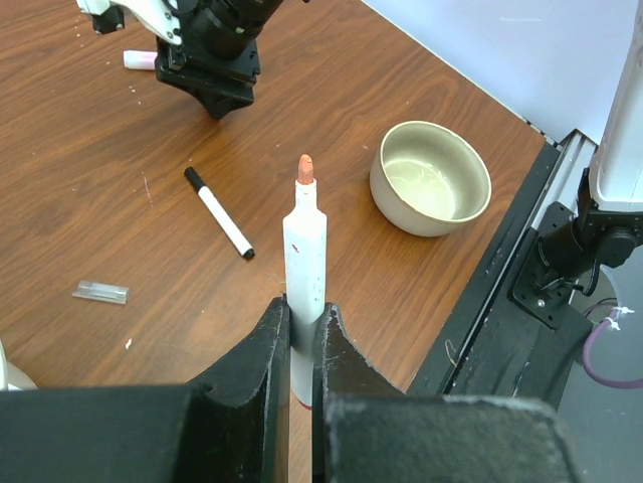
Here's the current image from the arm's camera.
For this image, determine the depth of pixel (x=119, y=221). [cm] approximately 38.4 cm
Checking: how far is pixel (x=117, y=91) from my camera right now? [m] approximately 0.453 m
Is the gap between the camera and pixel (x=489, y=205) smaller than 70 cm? yes
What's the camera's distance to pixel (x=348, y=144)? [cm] approximately 51.8 cm
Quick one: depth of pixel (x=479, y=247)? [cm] approximately 50.2 cm
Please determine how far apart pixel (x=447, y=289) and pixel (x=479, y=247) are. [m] approximately 0.086 m
